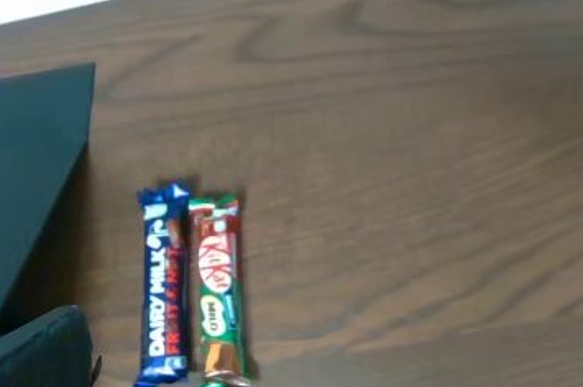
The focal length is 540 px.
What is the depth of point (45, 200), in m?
0.391
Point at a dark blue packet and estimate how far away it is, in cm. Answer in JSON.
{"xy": [166, 202], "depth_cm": 40.5}
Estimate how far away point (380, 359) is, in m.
0.359
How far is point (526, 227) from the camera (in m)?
0.378
